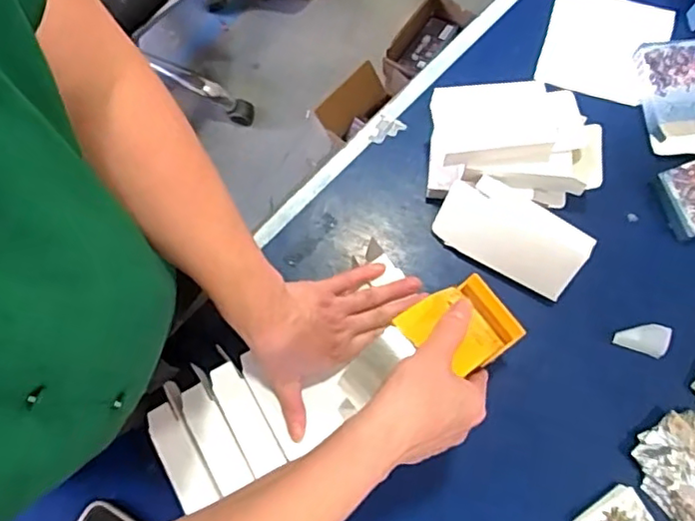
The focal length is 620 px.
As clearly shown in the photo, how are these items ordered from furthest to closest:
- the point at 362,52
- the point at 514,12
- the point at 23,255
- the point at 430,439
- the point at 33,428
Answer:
the point at 362,52 > the point at 514,12 > the point at 430,439 > the point at 33,428 > the point at 23,255

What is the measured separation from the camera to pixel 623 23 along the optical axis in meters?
0.728

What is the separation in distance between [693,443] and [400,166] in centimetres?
41.9

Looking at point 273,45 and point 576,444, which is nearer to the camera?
point 576,444

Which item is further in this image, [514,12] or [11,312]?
[514,12]

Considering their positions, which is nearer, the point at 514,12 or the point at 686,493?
the point at 686,493

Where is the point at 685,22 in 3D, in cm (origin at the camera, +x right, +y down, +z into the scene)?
(41.4, -29.1, 73.9)

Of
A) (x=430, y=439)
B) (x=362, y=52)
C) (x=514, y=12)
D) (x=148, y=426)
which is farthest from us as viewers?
(x=362, y=52)

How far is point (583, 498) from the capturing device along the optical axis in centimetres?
60.5

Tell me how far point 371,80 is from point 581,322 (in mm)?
814

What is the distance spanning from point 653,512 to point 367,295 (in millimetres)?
356

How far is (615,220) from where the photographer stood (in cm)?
66.9

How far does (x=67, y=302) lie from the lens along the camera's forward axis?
10.57 inches

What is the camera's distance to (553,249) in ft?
1.980

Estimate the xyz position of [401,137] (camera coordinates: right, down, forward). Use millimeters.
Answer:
(63, -141, 703)

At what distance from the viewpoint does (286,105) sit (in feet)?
5.231

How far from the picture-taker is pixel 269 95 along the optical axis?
1.598 m

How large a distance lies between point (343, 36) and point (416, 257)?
1115 mm

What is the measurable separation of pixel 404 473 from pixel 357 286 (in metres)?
0.197

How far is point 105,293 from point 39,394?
5.1cm

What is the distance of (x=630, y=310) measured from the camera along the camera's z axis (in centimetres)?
64.7

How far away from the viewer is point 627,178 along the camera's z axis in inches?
26.90

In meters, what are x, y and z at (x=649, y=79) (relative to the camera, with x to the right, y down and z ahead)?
(0.345, -0.207, 0.692)
